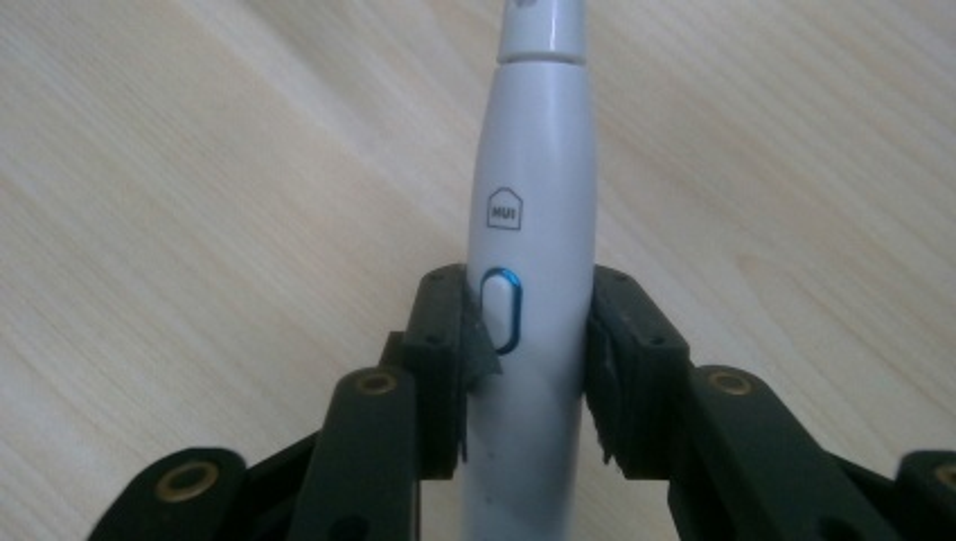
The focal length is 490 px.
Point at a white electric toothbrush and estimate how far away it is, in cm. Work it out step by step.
Pixel: (533, 194)
Opposite edges: (467, 269), (591, 271)
Span in the image = sqrt((591 - 467)^2 + (271 - 269)^2) = 124 px
Actual span ≈ 2.3 cm
Depth = focal length * actual span / span in the image = 490 * 2.3 / 124 = 9.1 cm
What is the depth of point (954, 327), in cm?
17.9
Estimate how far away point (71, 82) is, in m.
0.171
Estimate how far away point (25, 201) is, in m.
0.165
